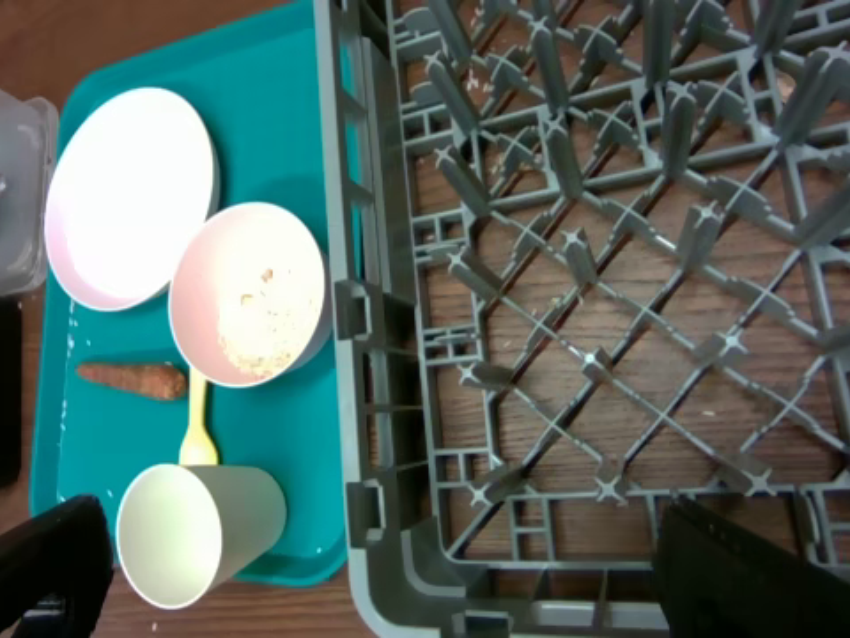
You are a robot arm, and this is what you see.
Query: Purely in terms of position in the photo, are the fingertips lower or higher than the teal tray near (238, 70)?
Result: lower
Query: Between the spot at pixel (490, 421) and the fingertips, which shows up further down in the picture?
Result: the fingertips
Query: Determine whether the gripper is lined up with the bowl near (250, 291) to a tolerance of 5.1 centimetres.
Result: no
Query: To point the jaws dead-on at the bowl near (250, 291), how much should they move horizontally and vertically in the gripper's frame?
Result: left by 9.5 centimetres, down by 8.3 centimetres
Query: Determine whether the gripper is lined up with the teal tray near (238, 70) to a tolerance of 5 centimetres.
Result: no
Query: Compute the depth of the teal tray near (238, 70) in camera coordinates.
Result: 46.1 centimetres
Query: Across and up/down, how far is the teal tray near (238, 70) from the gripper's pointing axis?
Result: left by 11.9 centimetres, up by 6.0 centimetres
